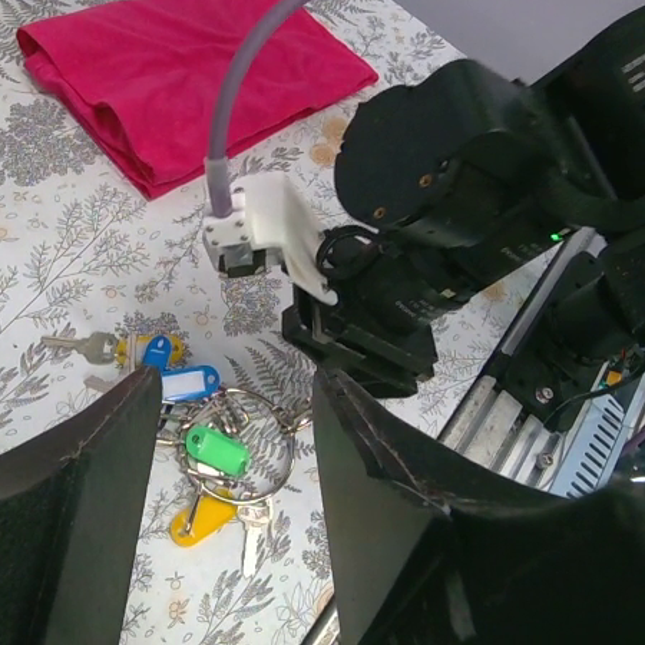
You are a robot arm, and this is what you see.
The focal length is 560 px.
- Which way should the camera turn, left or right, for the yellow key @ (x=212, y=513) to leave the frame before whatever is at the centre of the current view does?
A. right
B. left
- A
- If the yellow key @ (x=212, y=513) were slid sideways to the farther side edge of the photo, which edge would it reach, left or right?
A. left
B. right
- B
